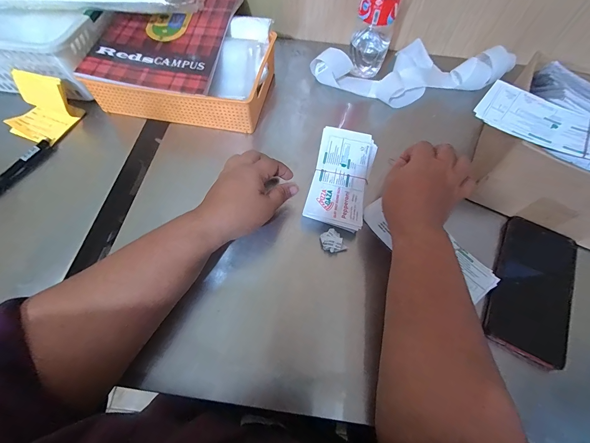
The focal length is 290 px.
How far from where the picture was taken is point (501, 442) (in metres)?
0.208

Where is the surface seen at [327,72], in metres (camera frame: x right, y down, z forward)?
(0.052, -0.243, 0.468)

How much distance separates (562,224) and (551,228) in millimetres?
11

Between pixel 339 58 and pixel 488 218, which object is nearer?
pixel 488 218

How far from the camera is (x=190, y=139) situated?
16.96 inches

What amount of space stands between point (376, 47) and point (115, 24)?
16.17 inches

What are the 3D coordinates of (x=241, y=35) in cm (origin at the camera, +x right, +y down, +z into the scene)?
(-8.4, -28.8, 44.6)

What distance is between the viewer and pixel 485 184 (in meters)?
0.359

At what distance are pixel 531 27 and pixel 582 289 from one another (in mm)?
452

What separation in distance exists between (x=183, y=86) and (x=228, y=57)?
0.086 meters

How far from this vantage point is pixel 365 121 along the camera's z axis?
500mm

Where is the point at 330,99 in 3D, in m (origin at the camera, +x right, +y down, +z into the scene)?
(0.059, -0.205, 0.483)

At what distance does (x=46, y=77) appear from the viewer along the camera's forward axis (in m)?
0.399

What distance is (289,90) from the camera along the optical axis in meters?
0.491

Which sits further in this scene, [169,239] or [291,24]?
[291,24]

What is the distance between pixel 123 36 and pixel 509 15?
60.9 cm

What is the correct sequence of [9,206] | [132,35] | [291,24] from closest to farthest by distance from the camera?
[9,206] → [132,35] → [291,24]

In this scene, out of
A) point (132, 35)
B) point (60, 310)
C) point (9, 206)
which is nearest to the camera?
point (60, 310)

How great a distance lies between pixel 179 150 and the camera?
1.382 feet

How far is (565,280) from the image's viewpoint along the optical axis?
1.131 ft

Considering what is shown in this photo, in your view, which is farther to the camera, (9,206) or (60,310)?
(9,206)

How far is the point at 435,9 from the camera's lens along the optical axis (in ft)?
1.559

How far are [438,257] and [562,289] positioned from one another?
0.201 meters
